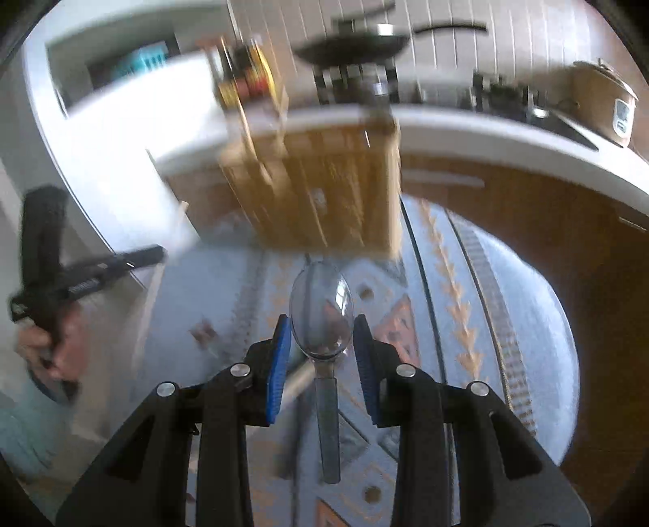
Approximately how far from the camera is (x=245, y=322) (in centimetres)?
27.2

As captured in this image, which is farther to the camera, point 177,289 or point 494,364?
point 177,289

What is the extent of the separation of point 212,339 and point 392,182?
0.257 meters

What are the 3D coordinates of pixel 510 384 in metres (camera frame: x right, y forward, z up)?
(0.172, 0.162, -0.112)

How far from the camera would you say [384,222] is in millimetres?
247

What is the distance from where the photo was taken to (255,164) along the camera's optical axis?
0.740 feet

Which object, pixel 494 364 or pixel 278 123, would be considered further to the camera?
pixel 278 123

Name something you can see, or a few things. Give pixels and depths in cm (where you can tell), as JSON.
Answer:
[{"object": "patterned tablecloth", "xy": [507, 292], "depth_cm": 22.1}, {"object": "white counter", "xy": [507, 130], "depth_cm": 26.5}, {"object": "rice cooker", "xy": [609, 101]}, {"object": "metal spoon", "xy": [321, 292], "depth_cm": 12.5}]

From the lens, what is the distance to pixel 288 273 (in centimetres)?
30.7

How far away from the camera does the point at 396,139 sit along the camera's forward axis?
0.605ft

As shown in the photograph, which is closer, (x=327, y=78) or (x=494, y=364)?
(x=494, y=364)

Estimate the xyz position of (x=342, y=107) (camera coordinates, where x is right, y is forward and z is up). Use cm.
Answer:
(3.6, 40.9, 30.0)

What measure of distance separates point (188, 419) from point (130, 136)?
0.707 metres

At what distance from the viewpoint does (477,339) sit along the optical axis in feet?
0.660

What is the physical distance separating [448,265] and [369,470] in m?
0.228

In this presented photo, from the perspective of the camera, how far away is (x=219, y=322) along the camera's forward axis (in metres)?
0.279

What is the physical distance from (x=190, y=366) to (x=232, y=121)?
0.571m

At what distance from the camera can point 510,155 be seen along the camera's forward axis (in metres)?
0.275
